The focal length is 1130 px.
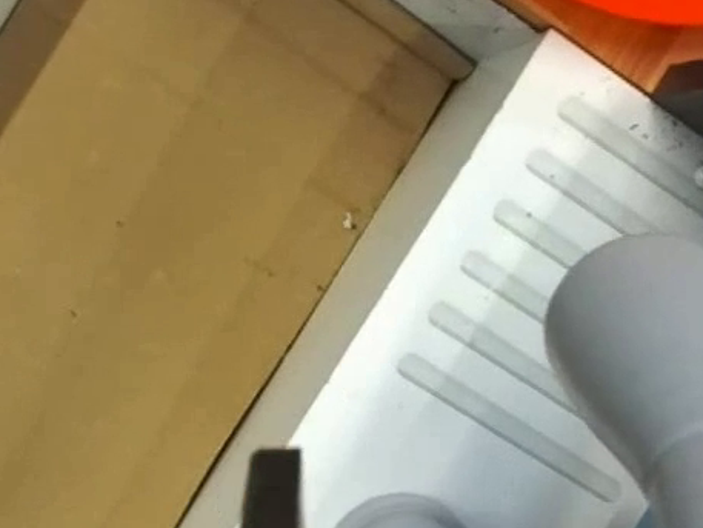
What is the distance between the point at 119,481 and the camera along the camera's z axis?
425 millimetres

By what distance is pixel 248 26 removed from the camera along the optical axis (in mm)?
422

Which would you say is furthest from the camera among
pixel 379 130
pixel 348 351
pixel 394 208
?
pixel 379 130

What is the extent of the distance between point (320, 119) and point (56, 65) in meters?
0.097

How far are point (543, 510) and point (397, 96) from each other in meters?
0.172

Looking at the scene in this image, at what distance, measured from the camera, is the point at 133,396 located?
0.424 m

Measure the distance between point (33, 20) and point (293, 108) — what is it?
0.315 feet

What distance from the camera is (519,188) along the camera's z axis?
345 millimetres

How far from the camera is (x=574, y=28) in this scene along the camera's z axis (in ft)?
1.125

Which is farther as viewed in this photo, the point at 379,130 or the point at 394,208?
the point at 379,130

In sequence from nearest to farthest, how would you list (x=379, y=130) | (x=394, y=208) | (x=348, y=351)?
(x=348, y=351) < (x=394, y=208) < (x=379, y=130)

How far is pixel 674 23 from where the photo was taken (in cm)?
32.8

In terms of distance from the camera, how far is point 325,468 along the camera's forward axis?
0.340 meters

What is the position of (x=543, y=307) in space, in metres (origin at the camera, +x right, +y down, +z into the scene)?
(0.059, 0.013, 0.347)

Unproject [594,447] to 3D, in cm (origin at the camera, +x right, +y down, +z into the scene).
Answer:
(7.7, 5.8, 35.2)

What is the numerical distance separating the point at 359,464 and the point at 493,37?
0.498 ft

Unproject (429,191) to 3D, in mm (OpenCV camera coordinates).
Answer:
(26, -23, 370)

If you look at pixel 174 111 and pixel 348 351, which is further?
pixel 174 111

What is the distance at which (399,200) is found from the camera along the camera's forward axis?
41.4 cm

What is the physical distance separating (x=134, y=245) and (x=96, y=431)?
0.235 ft

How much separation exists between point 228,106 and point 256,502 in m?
0.300

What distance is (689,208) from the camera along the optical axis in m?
0.352

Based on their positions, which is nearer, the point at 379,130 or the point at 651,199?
the point at 651,199
